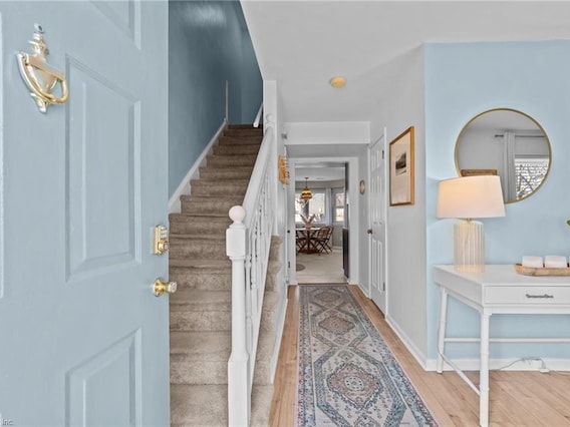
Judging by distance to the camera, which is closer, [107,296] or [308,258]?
[107,296]

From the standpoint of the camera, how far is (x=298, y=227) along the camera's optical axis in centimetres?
1151

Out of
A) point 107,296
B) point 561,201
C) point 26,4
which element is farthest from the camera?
point 561,201

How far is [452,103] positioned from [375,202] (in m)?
1.83

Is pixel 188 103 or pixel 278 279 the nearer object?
pixel 278 279

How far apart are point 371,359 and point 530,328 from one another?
1.13 m

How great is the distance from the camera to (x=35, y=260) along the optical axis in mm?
546

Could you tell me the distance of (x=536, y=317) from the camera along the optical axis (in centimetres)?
219

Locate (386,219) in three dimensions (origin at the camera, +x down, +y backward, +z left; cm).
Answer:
(6, -336, -108)

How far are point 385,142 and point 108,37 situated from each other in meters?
3.06

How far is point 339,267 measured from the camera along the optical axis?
686 cm

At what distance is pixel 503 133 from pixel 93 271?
266cm

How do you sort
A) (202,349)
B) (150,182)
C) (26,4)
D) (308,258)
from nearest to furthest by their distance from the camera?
(26,4) → (150,182) → (202,349) → (308,258)

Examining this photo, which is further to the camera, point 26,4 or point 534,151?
point 534,151

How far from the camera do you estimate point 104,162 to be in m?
0.73

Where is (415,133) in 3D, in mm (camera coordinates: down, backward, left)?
(-634, -2528, -1045)

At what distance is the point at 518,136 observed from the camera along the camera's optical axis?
2.28m

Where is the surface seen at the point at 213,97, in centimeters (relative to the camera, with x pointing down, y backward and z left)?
(-146, -412, 90)

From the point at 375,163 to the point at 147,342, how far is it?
3.52m

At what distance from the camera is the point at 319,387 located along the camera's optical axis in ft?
6.70

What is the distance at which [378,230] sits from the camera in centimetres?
380

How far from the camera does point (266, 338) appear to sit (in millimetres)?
2056

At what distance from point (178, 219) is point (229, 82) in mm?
2902
